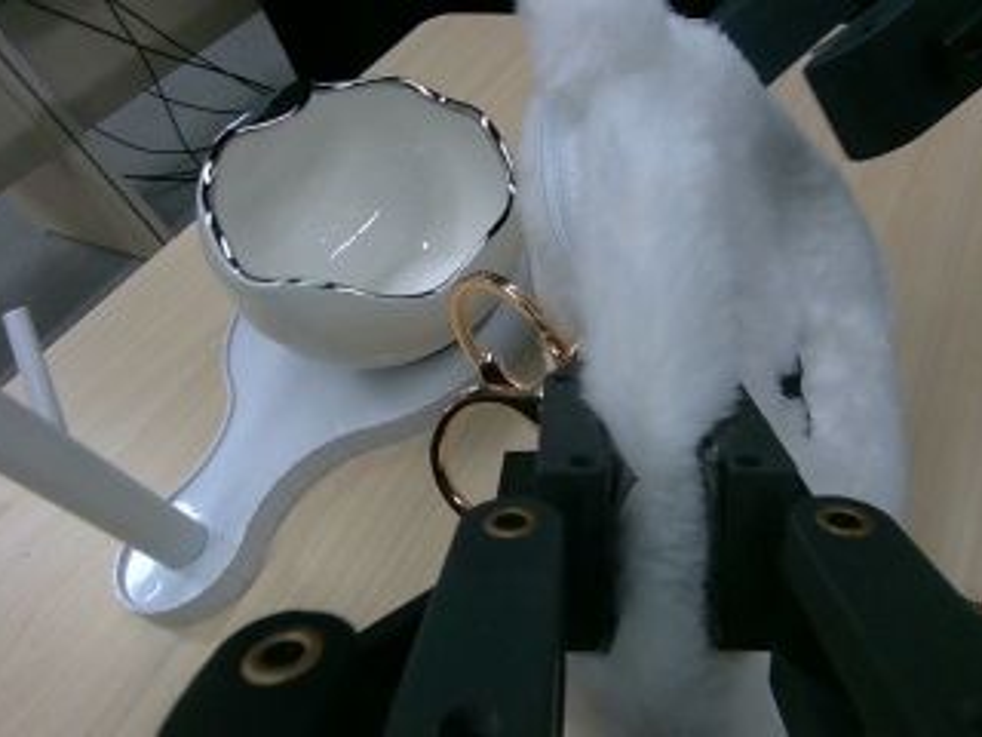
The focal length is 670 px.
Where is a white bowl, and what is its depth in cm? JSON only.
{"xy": [360, 188], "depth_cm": 27.4}
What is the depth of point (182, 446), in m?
0.322
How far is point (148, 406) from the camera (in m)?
0.344
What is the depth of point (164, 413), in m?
0.340
